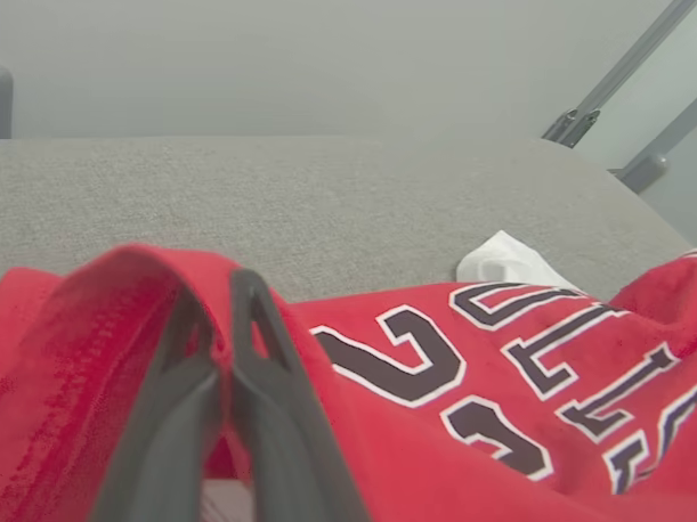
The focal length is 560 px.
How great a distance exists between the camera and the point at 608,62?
1.007 meters

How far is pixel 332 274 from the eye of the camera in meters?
0.292

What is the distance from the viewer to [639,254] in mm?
476

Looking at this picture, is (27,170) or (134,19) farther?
(134,19)

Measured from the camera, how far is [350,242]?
0.320 meters

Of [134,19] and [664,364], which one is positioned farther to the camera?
[134,19]

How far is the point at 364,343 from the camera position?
0.786ft

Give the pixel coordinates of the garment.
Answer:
(476, 471)

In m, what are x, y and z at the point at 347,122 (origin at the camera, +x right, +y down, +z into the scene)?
(-0.003, -0.192, 0.787)

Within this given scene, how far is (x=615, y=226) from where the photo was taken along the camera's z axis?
494 millimetres

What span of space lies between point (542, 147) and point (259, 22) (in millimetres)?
309

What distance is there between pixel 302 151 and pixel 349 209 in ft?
0.229

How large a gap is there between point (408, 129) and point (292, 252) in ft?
2.057

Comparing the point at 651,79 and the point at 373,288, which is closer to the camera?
the point at 373,288

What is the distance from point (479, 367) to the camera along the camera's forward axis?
24.9 cm

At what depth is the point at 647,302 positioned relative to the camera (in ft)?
0.954

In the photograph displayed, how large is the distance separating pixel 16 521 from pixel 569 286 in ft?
1.092

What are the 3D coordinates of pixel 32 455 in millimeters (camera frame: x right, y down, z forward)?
(-76, 48, 125)
